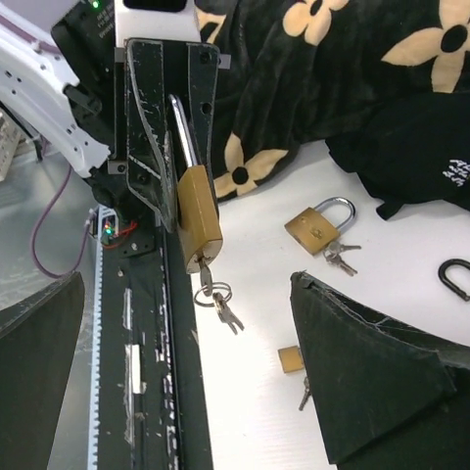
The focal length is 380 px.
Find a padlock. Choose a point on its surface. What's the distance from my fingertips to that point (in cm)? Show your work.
Where the fingertips would meet: at (187, 279), depth: about 14.9 cm
Padlock: at (310, 229), depth: about 56.4 cm
Ahead = object depth - fingertip depth = 56.4 - 14.9 = 41.5 cm
Right of the fingertips: about 17.8 cm
Down from the fingertips: about -2.7 cm
Distance = sqrt(ahead^2 + right^2 + down^2) = sqrt(41.5^2 + 17.8^2 + (-2.7)^2) = 45.2 cm
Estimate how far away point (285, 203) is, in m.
0.621
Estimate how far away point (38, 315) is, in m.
0.103
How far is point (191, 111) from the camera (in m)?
0.242
